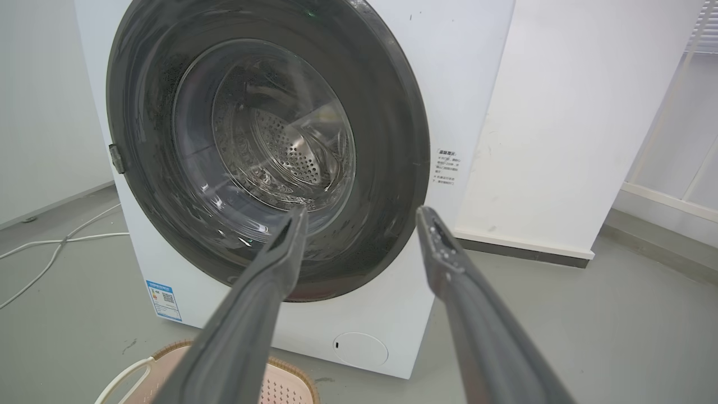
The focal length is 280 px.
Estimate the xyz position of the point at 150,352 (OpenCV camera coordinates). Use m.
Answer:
(-0.475, 0.347, 0.623)

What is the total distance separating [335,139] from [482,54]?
0.226m

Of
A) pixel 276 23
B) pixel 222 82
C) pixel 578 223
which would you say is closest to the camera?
pixel 276 23

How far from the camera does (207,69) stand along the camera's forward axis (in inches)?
15.65

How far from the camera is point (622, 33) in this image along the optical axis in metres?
0.660

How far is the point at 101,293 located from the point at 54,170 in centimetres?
61.7

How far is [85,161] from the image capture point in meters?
1.110

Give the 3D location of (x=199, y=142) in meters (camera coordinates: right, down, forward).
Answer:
(-0.266, -0.100, 0.469)

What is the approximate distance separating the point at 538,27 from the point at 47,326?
1471 millimetres

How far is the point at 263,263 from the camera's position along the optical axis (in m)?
0.087

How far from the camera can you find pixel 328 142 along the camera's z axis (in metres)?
0.448

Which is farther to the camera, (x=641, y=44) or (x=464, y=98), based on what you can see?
(x=641, y=44)

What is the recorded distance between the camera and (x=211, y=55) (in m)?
0.379

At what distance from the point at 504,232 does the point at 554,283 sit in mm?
222

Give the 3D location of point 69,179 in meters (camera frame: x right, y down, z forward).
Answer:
(-1.149, -0.089, 1.070)

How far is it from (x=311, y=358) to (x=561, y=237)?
2.898 ft

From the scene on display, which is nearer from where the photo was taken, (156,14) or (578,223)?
(156,14)

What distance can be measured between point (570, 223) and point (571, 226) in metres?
0.013

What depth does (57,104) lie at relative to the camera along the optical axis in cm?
96.7

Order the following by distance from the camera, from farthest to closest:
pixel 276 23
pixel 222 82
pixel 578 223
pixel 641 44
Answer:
pixel 578 223, pixel 641 44, pixel 222 82, pixel 276 23

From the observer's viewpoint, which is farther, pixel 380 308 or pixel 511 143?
pixel 511 143

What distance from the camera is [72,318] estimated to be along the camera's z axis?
2.237 feet

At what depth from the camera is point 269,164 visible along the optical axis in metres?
0.508
